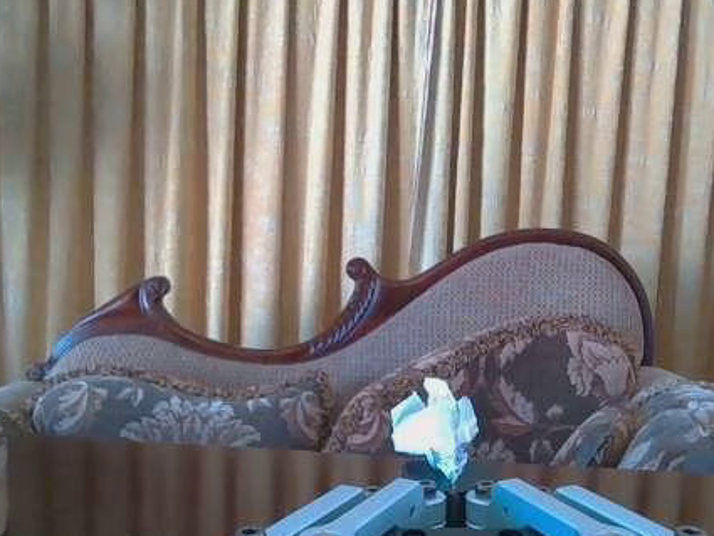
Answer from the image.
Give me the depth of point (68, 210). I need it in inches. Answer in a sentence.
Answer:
Point (68, 210) has a depth from the camera of 95.2in.
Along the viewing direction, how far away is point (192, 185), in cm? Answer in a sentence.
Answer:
Point (192, 185) appears at a camera distance of 237.7cm.
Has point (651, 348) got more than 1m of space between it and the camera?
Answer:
Yes.
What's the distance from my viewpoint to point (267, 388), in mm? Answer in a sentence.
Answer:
The estimated depth of point (267, 388) from the camera is 1642mm.
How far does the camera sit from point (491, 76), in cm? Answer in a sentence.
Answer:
The camera is separated from point (491, 76) by 228.0cm.
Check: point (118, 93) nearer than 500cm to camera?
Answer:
Yes.
